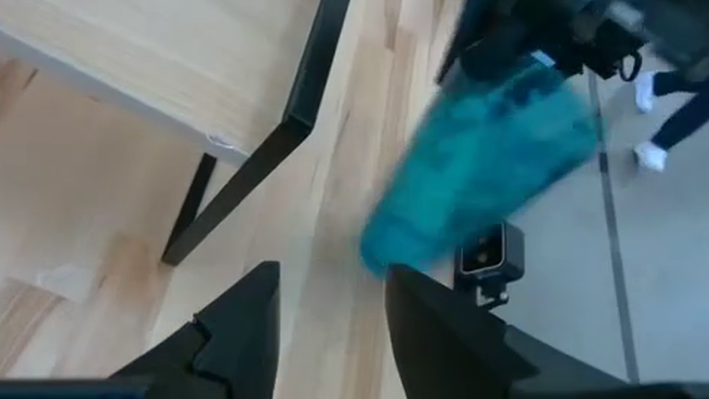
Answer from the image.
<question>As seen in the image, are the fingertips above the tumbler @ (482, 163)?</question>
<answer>No</answer>
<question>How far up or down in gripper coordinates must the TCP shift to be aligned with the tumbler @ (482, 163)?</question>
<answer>Down: 0.021 m</answer>
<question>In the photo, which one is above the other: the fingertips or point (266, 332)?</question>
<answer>The fingertips</answer>
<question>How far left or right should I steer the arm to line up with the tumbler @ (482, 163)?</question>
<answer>Right: 0.101 m</answer>
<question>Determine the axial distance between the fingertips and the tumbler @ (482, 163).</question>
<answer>0.175 m</answer>
